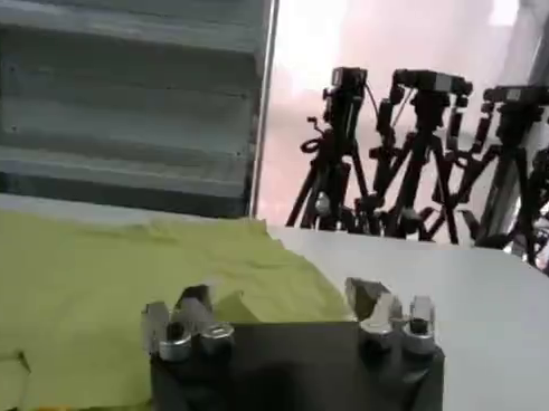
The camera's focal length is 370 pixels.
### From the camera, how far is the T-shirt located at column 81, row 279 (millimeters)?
Depth: 342 mm.

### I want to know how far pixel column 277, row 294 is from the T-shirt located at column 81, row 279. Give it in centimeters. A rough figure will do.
I'd say 19 cm.

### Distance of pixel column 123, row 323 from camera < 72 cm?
Yep.

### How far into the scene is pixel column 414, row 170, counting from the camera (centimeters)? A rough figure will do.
That's 113 cm.

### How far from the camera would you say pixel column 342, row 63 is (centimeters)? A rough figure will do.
138 cm from the camera.

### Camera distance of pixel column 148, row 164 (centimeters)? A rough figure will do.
Roughly 106 cm from the viewpoint.

